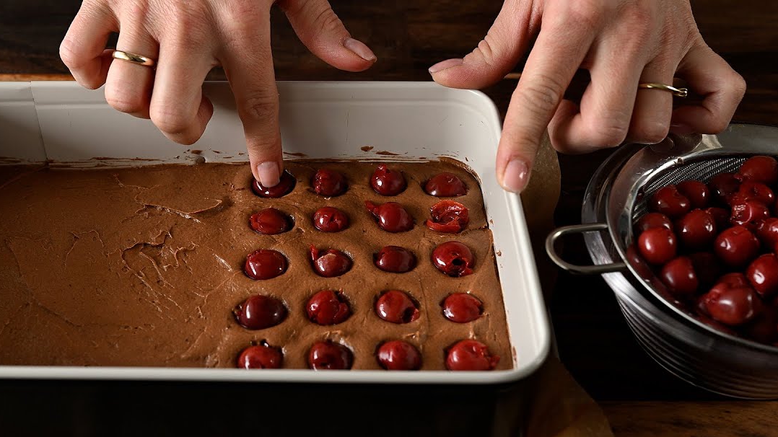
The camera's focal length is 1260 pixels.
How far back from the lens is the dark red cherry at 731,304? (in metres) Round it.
0.49 metres
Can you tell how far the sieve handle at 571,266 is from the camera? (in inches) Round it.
20 inches
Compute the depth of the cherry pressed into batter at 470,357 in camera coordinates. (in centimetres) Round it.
49 centimetres
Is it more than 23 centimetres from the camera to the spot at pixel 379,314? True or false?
true
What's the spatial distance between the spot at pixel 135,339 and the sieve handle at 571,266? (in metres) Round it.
0.18 metres
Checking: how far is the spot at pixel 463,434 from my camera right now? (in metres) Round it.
0.47 metres
